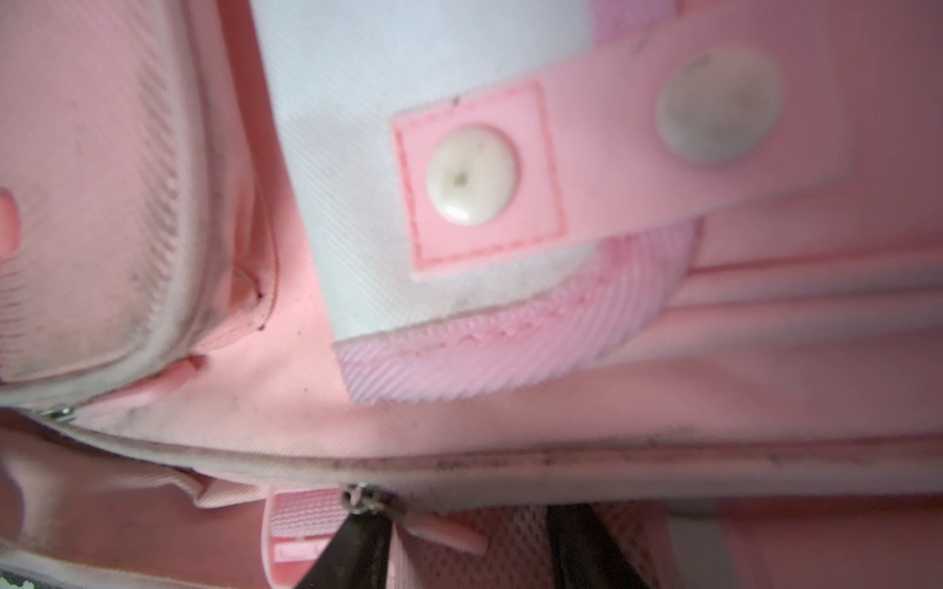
Measured at the fingertips, my distance to the pink strap at <604, 182> is 8.4 cm.
